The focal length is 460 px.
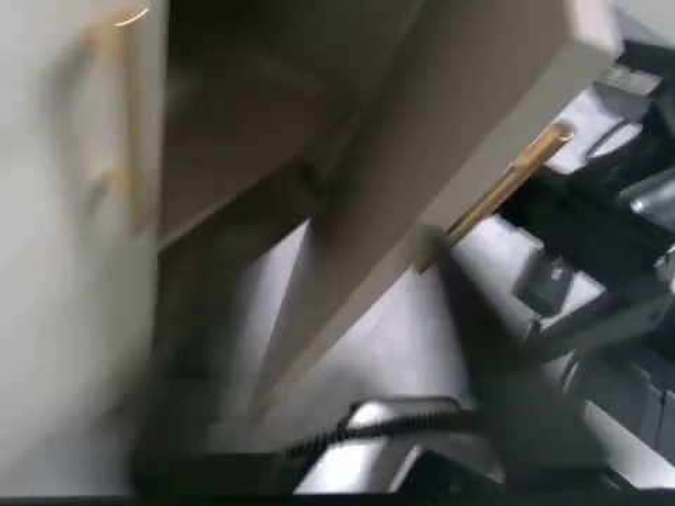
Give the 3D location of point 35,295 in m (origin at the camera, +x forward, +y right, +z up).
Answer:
(0.289, -0.203, -0.029)

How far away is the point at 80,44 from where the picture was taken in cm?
17.8

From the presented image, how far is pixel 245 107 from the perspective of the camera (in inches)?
22.81

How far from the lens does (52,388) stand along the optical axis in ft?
1.41

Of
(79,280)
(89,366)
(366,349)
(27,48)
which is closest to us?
(27,48)

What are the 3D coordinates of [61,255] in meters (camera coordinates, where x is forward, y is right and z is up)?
(0.282, -0.180, -0.001)

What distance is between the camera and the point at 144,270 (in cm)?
42.6

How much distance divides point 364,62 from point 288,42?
13.2 centimetres

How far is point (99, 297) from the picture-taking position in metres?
0.38

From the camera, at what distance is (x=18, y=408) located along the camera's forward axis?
1.293ft

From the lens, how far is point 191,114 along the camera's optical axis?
544 millimetres

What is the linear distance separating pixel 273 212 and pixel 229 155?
32.8cm

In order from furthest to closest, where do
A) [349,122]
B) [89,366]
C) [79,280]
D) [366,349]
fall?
1. [366,349]
2. [349,122]
3. [89,366]
4. [79,280]

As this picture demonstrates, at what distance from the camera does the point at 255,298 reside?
0.88 meters

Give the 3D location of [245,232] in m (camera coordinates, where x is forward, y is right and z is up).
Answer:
(0.814, -0.168, 0.037)

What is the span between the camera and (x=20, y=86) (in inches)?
6.58

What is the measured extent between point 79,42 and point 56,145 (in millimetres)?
56

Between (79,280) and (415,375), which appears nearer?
(79,280)

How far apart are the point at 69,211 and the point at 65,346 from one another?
0.19 metres

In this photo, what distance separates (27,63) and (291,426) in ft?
2.42

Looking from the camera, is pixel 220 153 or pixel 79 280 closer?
pixel 79 280

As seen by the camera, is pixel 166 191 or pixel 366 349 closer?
pixel 166 191

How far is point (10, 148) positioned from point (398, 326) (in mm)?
857
